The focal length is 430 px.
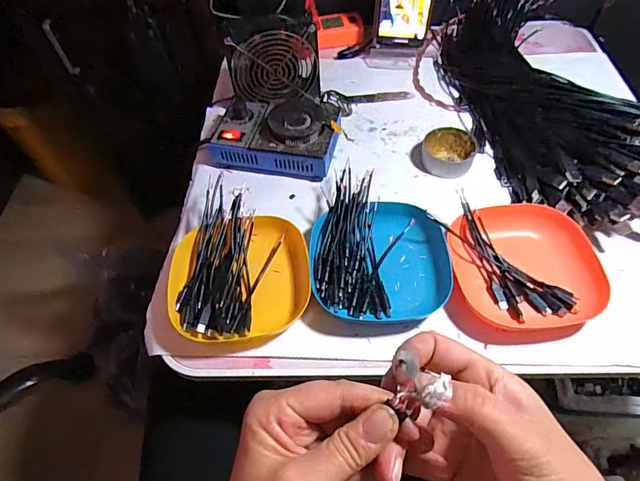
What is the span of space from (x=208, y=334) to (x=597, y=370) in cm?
35.6

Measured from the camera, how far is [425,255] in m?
0.458

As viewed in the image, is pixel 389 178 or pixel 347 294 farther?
pixel 389 178

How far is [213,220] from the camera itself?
46.8 centimetres

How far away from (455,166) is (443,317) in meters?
0.208

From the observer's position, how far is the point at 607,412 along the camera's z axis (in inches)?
25.20

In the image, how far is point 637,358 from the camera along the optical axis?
0.386 metres

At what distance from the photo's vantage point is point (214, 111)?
0.623m

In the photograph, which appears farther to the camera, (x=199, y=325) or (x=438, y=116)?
(x=438, y=116)

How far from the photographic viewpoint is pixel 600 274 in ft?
1.340

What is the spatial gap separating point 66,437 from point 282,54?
96.9cm

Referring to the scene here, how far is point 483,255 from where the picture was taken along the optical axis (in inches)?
17.62

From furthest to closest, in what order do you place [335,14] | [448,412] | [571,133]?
1. [335,14]
2. [571,133]
3. [448,412]

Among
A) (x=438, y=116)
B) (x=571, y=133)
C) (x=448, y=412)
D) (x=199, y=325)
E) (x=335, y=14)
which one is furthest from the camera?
(x=335, y=14)

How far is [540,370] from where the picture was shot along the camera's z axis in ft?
1.296

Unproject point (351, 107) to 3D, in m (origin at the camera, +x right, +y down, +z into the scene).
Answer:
(0.044, -0.189, 0.613)

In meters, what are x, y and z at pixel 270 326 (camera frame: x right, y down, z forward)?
(-0.049, 0.084, 0.421)

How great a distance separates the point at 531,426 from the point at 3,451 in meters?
1.121

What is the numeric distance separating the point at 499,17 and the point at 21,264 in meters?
1.350

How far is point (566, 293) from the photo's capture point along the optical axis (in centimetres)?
42.0

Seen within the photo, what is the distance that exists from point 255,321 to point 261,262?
6.9 centimetres

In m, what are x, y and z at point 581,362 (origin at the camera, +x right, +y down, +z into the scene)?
(0.236, 0.110, 0.389)
